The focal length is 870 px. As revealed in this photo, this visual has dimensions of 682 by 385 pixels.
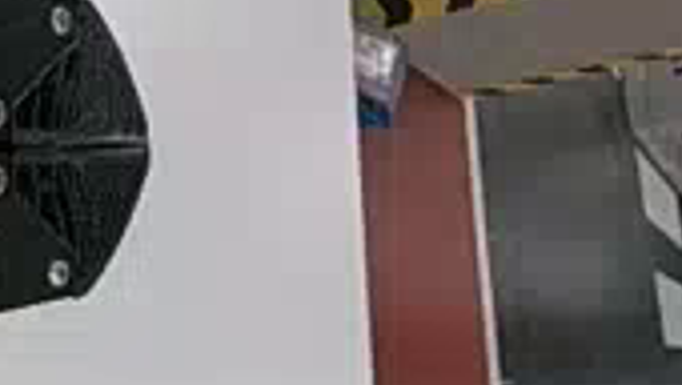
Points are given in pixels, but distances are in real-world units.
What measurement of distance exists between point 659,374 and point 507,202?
9.694 feet

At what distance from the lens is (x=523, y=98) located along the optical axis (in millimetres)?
4230

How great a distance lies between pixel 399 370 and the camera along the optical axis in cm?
265.0

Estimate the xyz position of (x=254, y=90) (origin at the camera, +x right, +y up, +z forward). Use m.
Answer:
(-0.041, 0.051, 0.437)

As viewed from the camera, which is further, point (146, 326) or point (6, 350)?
point (146, 326)

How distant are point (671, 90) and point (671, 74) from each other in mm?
142

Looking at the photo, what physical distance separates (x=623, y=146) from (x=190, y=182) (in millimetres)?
6310

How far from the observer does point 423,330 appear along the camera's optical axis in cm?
283.7

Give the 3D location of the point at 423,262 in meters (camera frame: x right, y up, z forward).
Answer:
(0.282, -0.232, 2.912)

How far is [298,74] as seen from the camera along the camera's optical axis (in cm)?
47.7

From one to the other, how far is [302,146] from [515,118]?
3.697m

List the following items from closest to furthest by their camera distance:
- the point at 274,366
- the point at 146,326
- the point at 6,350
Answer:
the point at 6,350 → the point at 146,326 → the point at 274,366

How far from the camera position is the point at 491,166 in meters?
3.656

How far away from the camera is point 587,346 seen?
14.668 feet

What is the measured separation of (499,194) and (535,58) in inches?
40.32

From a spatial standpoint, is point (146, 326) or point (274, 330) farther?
point (274, 330)

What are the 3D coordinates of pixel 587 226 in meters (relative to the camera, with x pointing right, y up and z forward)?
(1.431, -0.197, 4.928)

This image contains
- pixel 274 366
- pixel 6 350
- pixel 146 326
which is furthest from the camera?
pixel 274 366

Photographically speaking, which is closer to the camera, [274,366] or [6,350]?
[6,350]

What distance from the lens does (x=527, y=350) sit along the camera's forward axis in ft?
11.888

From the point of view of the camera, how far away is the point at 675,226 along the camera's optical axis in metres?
7.843

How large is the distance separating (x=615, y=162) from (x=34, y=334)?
6.026m

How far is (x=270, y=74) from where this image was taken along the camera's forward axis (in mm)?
451
